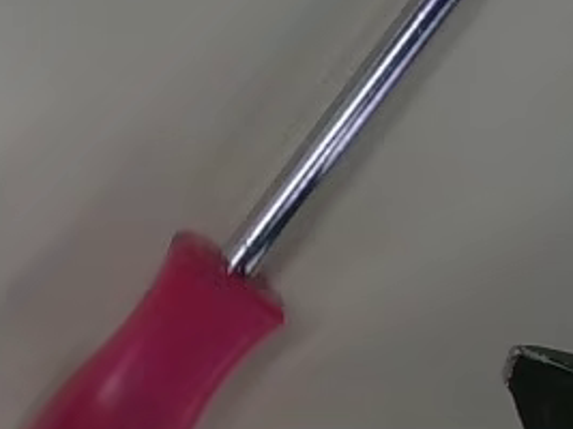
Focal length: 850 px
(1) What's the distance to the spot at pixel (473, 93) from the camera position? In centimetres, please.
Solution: 12.1 cm
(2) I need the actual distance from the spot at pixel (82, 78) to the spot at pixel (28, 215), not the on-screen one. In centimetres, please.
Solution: 2.1 cm
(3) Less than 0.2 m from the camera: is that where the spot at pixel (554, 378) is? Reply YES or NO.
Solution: YES
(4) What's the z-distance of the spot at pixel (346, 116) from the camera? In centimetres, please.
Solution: 12.1 cm
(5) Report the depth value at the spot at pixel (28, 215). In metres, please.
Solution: 0.119 m
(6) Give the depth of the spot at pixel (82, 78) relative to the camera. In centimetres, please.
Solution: 11.6 cm
